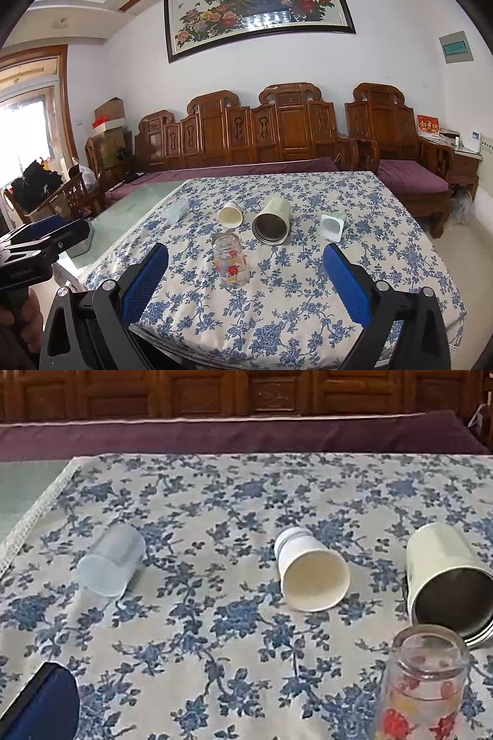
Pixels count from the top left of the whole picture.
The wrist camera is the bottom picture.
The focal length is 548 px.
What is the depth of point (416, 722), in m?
0.34
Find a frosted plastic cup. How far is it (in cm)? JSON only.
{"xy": [112, 561], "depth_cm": 55.9}
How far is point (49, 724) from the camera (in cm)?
9.6
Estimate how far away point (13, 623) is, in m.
0.51
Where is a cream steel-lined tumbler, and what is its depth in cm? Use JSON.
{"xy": [451, 583], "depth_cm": 50.9}
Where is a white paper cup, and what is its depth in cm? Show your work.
Position in the image: (312, 569)
Edge pixels: (305, 529), (321, 611)
Apparent size = sqrt((321 - 305)^2 + (611 - 529)^2) = 84 px
True size: about 8.7 cm
Depth = focal length * true size / apparent size = 548 * 8.7 / 84 = 56.8 cm
